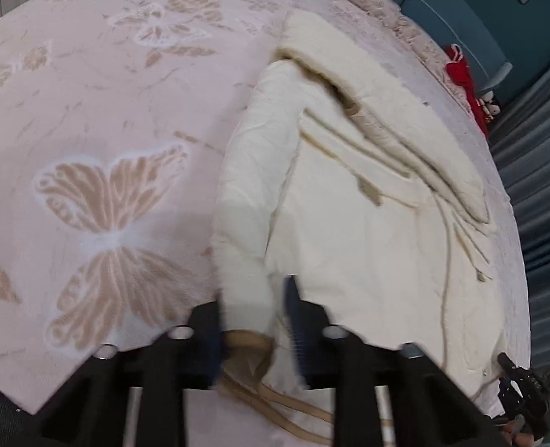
[request] Estimate the camera's range to the spot at pixel (x=108, y=56). (Unit: inches) Tell me briefly.
[reply] Roughly 6.0 inches.
[request] Measure how much further back the spot at pixel (x=350, y=82) is relative to the spot at pixel (x=257, y=200). (Unit: inches) Tell me briefly.
[reply] My estimate is 4.1 inches.
[request] Is the spot at pixel (x=261, y=220) farther from the camera than the spot at pixel (x=357, y=116), or is it the other way around? Tell me briefly.
[reply] The spot at pixel (x=357, y=116), I'd say.
